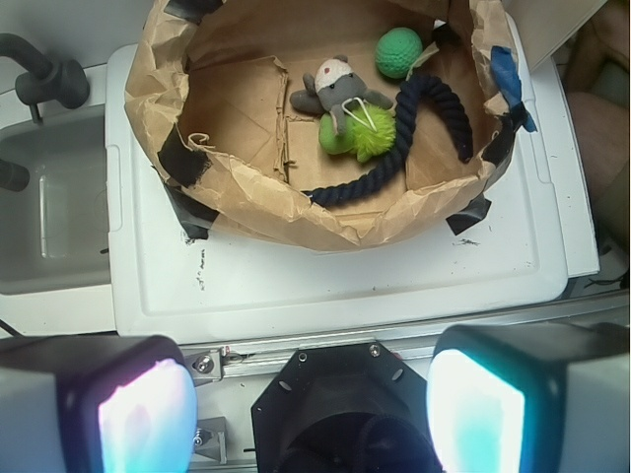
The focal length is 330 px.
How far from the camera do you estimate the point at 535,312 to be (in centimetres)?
27.7

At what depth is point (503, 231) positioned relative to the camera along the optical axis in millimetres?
283

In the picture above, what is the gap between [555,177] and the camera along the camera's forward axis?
0.290 meters

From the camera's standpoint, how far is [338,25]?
291 millimetres

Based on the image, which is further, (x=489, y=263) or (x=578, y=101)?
(x=578, y=101)

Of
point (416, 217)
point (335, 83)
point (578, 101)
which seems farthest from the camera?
point (578, 101)

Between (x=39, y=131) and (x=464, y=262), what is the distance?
0.446 m

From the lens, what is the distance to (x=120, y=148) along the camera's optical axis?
29.5 cm

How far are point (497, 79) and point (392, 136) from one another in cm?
8.4

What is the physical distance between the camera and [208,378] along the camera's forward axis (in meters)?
0.271

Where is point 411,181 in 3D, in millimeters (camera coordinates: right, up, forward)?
(94, 50, 272)

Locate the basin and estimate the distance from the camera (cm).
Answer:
[61,212], 32.2 cm

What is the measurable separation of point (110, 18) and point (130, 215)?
18.8 centimetres

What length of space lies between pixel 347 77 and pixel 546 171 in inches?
8.18

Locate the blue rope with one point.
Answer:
(380,172)

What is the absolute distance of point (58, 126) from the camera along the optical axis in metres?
0.324

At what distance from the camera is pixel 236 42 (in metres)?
0.291

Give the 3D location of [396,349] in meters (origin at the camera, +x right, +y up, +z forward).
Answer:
(0.082, -0.092, 0.274)

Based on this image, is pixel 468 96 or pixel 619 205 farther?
pixel 619 205
